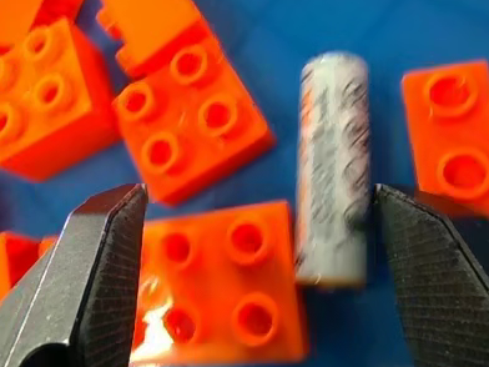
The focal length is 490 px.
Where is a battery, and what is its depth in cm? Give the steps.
Position in the image: (334, 83)
Opposite edges: (331, 286), (336, 53)
Size in pixels = √((336 − 331)² + (286 − 53)²) = 233 px
Actual size ≈ 4.9 cm
Distance = focal length × actual size / size in pixels = 490 × 4.9 / 233 = 10.3 cm
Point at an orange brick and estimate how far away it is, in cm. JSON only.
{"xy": [450, 106], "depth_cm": 10.0}
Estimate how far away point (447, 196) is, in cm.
8.7
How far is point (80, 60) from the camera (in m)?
0.128
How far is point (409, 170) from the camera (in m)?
0.107
